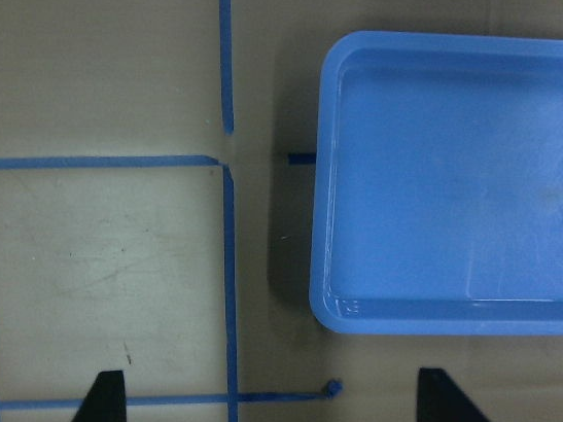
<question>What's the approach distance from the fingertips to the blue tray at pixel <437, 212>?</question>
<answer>11.9 in</answer>
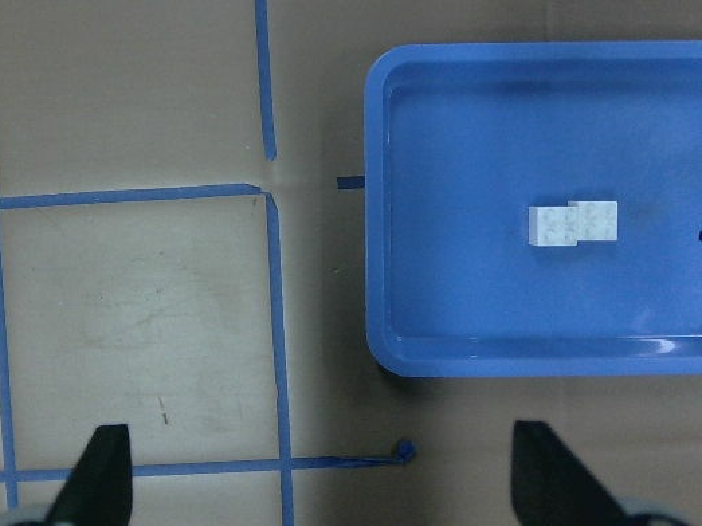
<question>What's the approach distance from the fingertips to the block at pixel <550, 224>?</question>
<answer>13.8 in</answer>
